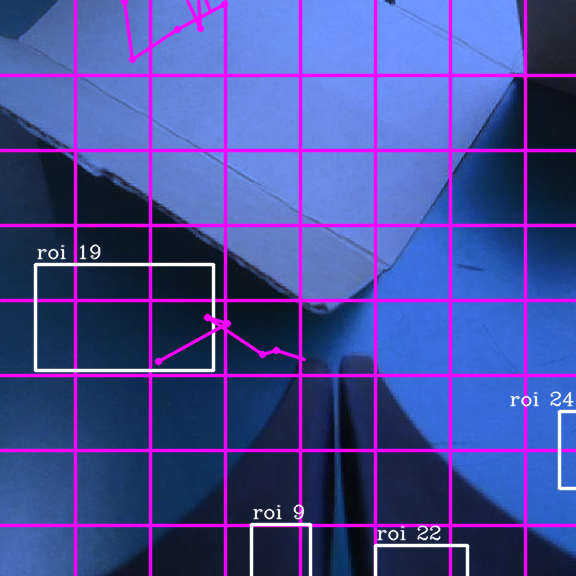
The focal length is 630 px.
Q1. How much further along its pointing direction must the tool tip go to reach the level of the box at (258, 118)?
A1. ~15.8 centimeters.

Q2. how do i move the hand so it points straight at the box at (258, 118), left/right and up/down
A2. Left 2.9 centimeters, up 2.7 centimeters.

